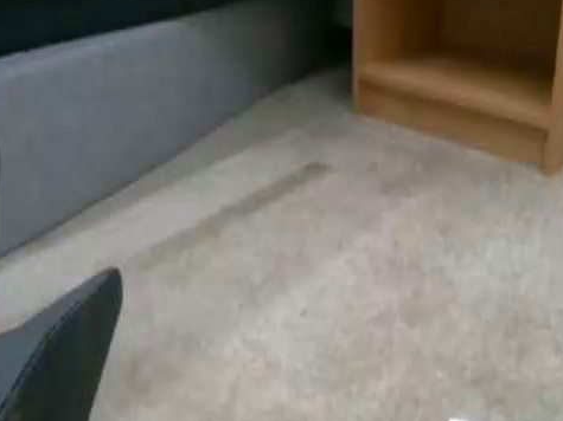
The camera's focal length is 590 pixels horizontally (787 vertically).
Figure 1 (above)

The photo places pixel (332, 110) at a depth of 1147 mm.
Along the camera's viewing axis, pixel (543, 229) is 759 mm out.
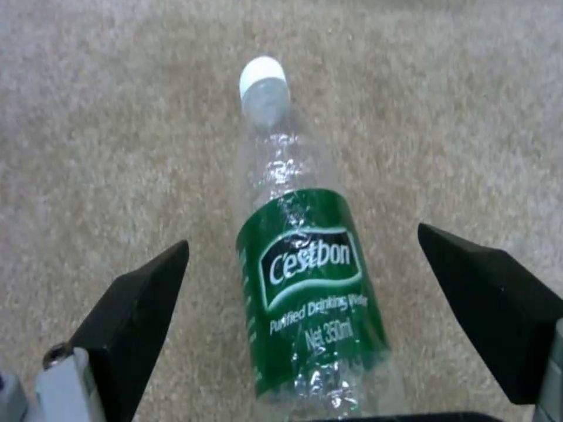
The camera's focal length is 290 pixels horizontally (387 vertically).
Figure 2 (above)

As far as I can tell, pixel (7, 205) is 173 mm from the camera.
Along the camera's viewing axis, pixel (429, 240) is 117 mm out.
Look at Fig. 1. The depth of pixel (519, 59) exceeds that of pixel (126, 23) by 278 mm.
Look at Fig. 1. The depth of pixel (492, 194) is 843 mm.
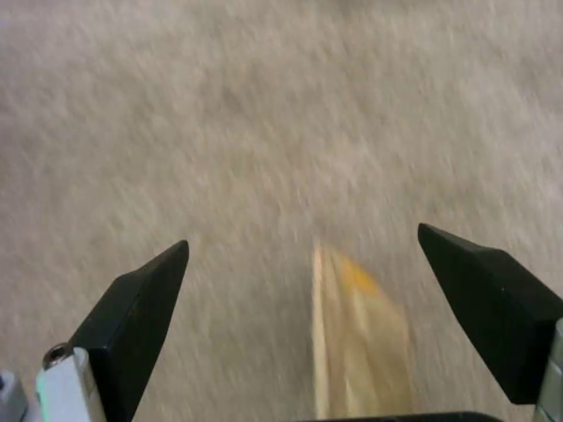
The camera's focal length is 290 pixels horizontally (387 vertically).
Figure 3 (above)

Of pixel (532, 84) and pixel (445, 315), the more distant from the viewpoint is pixel (532, 84).
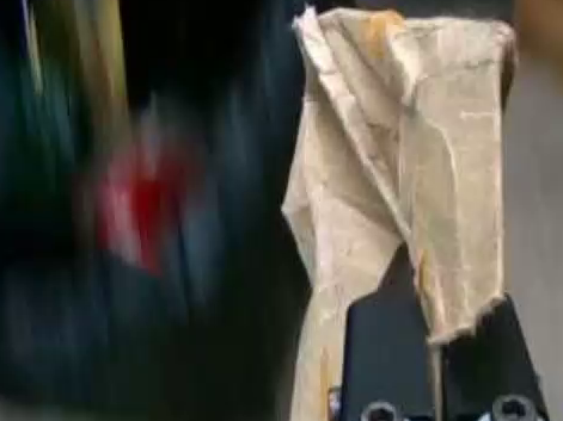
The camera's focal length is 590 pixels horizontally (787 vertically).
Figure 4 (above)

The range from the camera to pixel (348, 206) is 133 mm.
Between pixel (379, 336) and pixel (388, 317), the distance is 5 mm.
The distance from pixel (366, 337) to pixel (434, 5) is 876 mm.
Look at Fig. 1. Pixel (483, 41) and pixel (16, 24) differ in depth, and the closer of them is pixel (16, 24).
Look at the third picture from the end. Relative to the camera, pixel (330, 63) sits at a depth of 237 mm.
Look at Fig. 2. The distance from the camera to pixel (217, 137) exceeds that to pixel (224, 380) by 57 mm.
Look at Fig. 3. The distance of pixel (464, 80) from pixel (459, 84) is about 7 mm.
